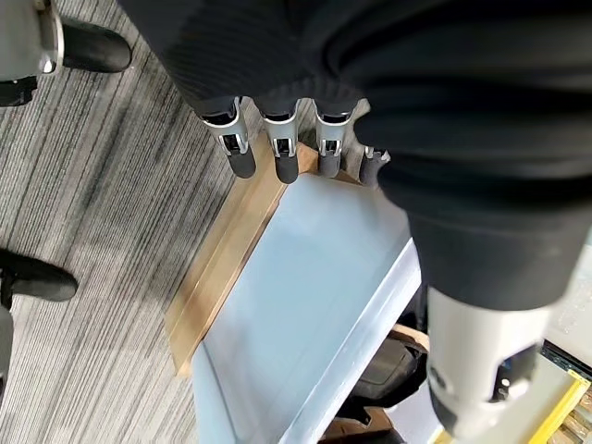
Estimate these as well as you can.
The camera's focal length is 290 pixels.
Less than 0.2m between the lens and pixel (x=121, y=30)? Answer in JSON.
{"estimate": false}
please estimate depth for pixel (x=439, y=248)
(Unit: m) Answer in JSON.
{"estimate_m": 0.063}
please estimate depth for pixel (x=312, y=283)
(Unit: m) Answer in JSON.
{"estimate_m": 0.346}
